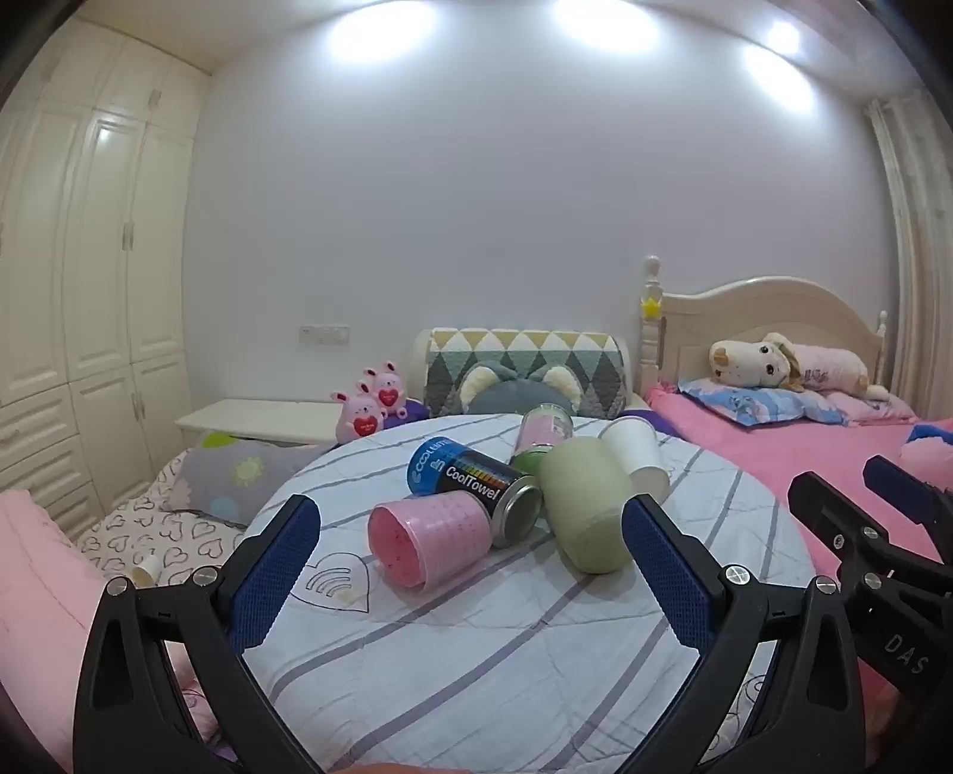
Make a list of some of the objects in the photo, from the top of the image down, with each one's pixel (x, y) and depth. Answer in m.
1. pink pig plush toy: [387, 386], 1.025 m
2. gray pillow: [519, 396], 1.042 m
3. blue pillow: [747, 407], 0.879 m
4. blue pillow: [417, 411], 1.120 m
5. pink pig plush toy: [361, 415], 0.791 m
6. blue pillow: [660, 423], 0.946 m
7. pink and green can: [544, 427], 0.372 m
8. white paper cup: [633, 440], 0.339 m
9. gray pillow: [227, 478], 0.931 m
10. pale green cup: [585, 489], 0.252 m
11. black CoolTowel can: [511, 499], 0.263 m
12. pink plastic cup: [427, 540], 0.214 m

